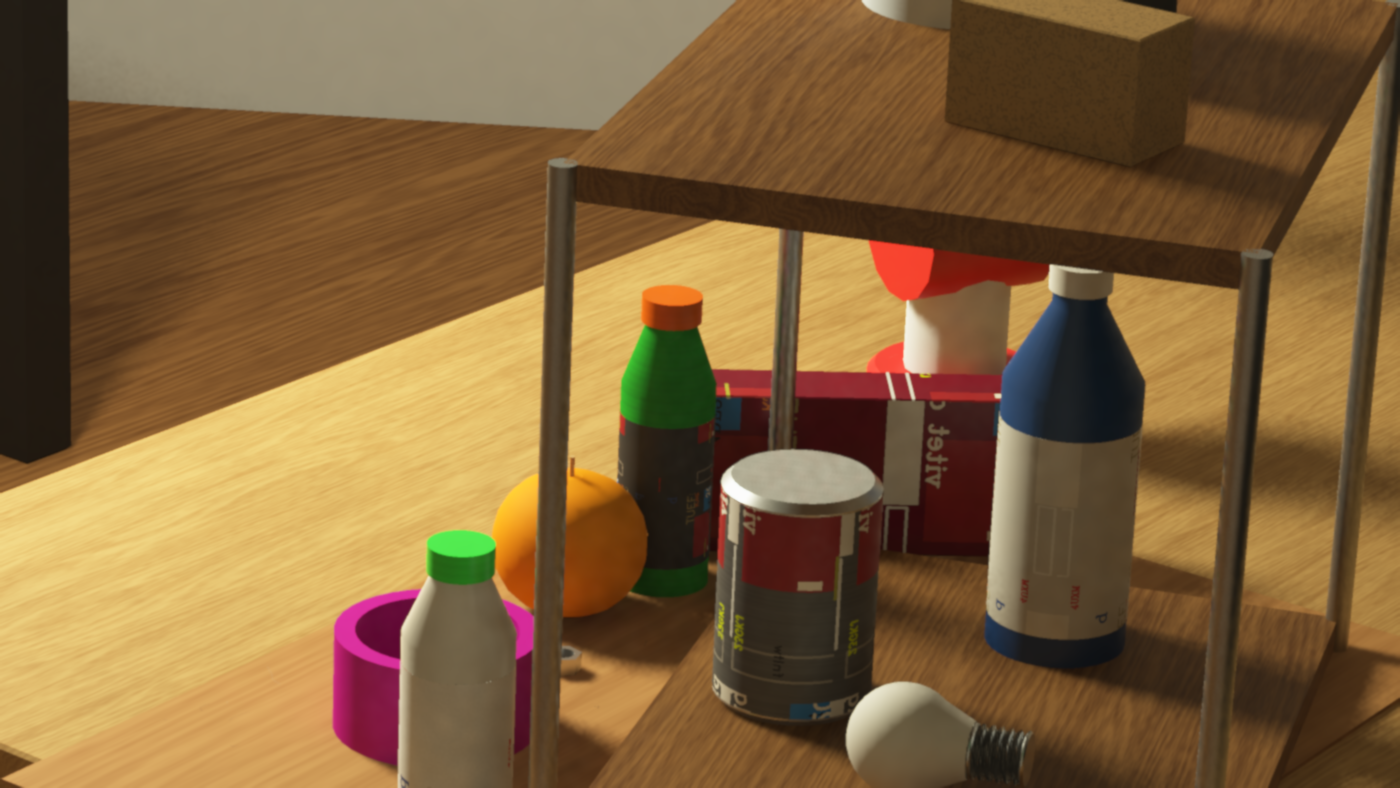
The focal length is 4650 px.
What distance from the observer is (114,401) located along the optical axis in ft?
15.458

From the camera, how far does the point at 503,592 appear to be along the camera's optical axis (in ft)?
7.554

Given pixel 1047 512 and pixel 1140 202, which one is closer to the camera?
pixel 1140 202

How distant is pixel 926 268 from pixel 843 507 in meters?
0.394

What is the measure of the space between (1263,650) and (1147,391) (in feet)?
1.299

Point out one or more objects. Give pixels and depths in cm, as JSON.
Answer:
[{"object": "bottle", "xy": [1066, 483], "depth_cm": 217.2}]

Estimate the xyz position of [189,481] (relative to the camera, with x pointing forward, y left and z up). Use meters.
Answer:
(2.427, 0.266, -0.046)

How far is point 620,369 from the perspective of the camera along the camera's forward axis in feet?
8.558

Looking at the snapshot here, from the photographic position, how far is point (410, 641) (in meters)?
2.007

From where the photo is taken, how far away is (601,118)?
561.6 cm

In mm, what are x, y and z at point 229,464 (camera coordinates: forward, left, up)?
(2451, 248, -37)

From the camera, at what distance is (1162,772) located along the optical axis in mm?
2103

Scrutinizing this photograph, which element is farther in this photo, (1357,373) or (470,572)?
(1357,373)

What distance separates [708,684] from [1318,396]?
1.890 feet

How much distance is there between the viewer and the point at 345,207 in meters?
5.311

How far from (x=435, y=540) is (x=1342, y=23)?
1.593 ft

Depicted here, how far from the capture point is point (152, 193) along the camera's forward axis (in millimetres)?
5329

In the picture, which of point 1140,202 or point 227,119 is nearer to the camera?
point 1140,202
